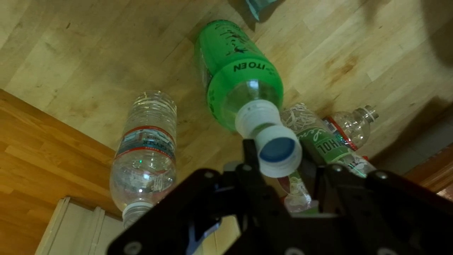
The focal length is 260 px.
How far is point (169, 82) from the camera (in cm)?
35.4
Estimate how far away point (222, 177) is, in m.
0.13
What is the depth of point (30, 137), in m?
1.32
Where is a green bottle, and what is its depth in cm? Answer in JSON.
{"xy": [241, 80], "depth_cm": 19.0}
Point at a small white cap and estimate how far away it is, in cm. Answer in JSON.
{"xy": [279, 148], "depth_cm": 16.0}
